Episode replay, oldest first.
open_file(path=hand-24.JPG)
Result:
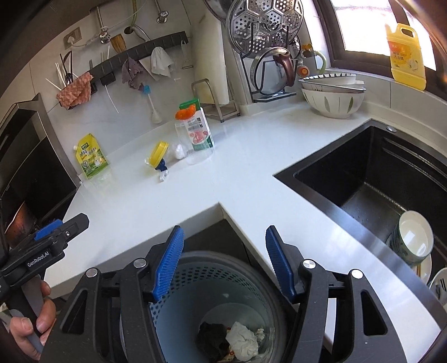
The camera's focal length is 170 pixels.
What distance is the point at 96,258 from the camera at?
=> 22.4 cm
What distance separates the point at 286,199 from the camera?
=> 22.2 cm
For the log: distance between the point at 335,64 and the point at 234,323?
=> 100.7 cm
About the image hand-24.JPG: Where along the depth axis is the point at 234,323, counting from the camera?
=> 34.8 cm
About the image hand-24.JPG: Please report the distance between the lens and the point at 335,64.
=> 46.9 cm
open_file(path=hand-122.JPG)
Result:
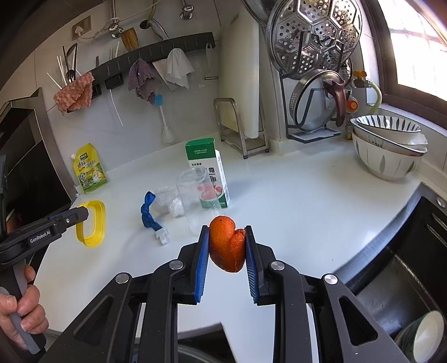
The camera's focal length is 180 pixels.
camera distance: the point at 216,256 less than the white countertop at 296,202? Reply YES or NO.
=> YES
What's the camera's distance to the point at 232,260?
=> 9.8 cm
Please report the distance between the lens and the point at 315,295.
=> 5.7 cm
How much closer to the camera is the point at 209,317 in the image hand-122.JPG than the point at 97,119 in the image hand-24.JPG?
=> 38.8 cm
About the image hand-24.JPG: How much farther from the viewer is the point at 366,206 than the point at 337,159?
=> 7.0 cm
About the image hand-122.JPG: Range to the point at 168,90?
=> 52.9 cm
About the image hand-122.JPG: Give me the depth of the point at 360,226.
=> 20.5 cm
